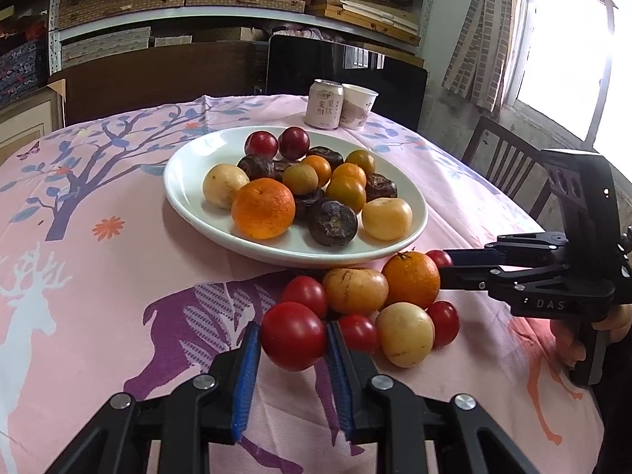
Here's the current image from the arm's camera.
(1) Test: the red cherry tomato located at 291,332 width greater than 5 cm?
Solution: No.
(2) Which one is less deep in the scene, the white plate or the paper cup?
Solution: white plate
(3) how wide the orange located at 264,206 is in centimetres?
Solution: 4.6
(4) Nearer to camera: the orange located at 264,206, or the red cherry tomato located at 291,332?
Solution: red cherry tomato
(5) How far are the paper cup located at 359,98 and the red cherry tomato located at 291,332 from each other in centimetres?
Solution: 48.5
